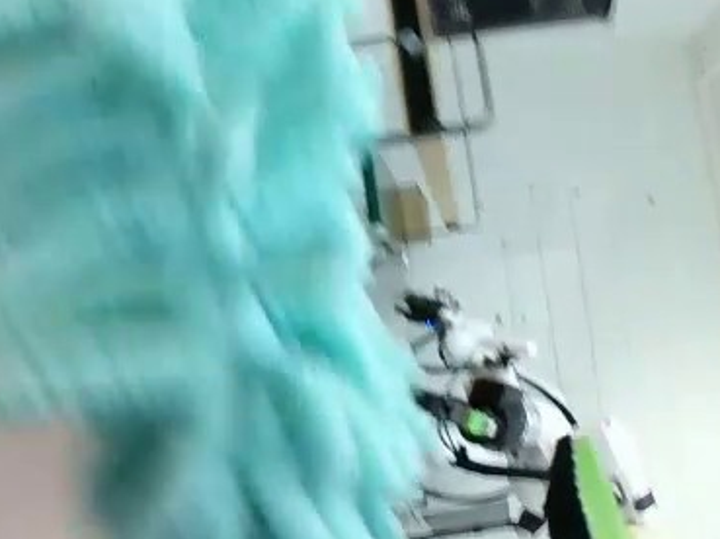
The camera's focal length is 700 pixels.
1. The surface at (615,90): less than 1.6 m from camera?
No
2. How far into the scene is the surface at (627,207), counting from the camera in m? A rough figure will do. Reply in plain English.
The camera is separated from the surface at (627,207) by 2.6 m.
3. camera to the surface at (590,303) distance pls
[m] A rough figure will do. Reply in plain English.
The camera sees the surface at (590,303) at a depth of 2.5 m.
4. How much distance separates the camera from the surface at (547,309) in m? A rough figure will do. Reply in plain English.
In this image, the depth of the surface at (547,309) is roughly 2.6 m.
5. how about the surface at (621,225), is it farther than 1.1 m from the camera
Yes
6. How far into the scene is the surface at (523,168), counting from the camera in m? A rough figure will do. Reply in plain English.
Seen from the camera, the surface at (523,168) lies at a depth of 2.7 m.
